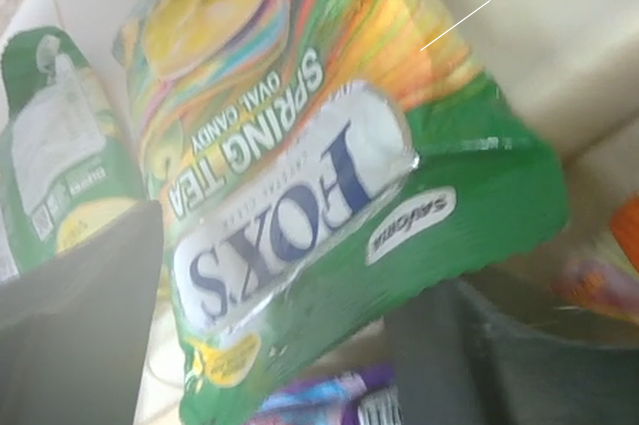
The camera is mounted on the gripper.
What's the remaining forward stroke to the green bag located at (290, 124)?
1.0 cm.
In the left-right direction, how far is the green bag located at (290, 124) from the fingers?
Right by 0.6 cm.
